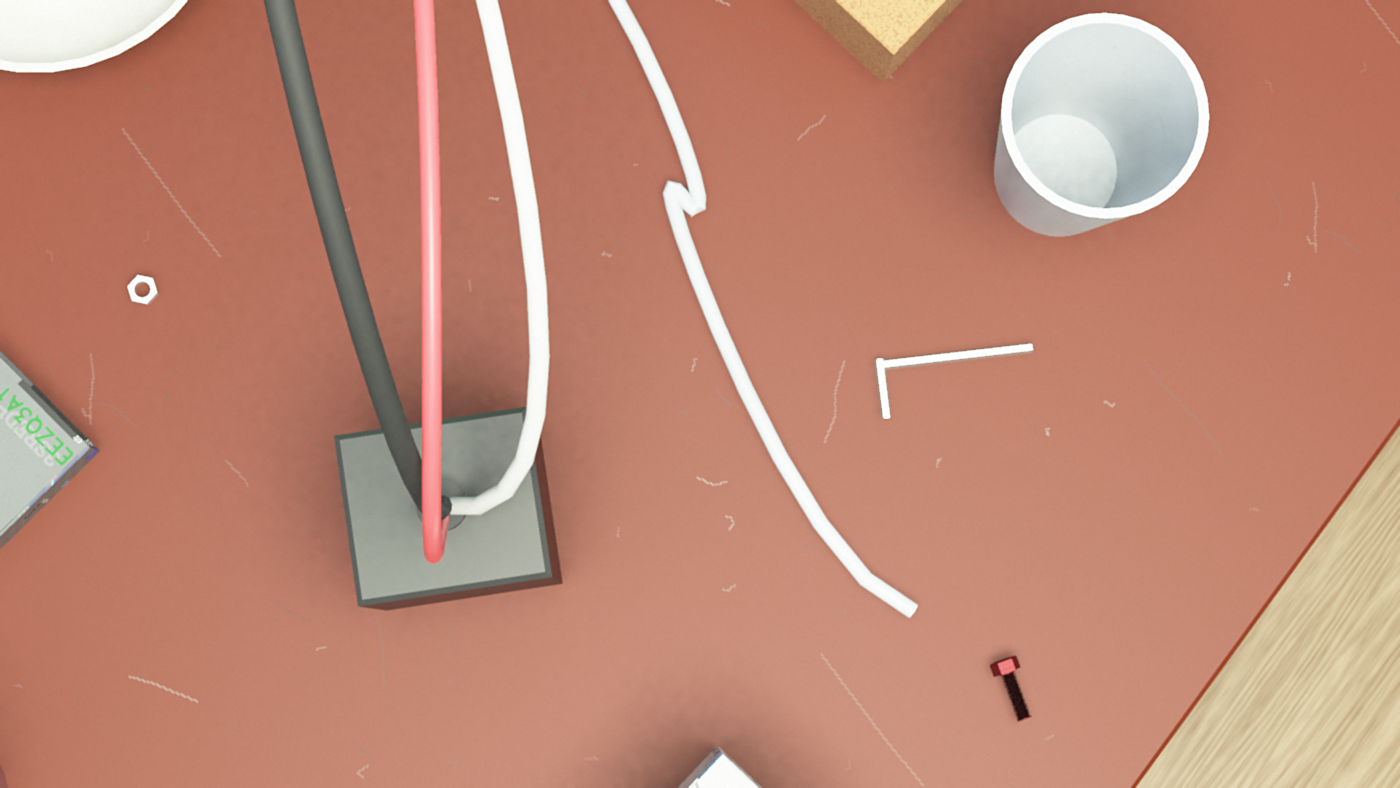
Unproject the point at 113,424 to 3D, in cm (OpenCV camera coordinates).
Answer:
(-22.0, 1.1, 105.8)

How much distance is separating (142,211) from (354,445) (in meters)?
0.168

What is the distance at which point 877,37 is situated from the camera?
3.350ft

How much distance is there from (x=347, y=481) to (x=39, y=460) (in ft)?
0.487

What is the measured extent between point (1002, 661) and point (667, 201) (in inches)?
8.38

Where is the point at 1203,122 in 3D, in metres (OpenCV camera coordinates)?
(0.171, -0.092, 0.957)

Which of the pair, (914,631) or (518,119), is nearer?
(518,119)

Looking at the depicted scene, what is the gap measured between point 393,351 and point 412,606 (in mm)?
96

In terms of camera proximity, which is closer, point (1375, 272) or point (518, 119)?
point (518, 119)

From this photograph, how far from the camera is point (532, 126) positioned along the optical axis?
1.070 meters

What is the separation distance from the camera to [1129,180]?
104.3 cm

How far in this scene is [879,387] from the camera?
41.71 inches

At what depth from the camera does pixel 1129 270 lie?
3.503 ft

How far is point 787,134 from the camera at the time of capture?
107.1 centimetres

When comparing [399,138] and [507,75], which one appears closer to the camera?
[507,75]

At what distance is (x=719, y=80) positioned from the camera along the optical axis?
107.3 cm

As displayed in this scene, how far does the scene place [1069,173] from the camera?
1067 mm

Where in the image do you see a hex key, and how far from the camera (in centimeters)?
(936, 359), 106.0 centimeters
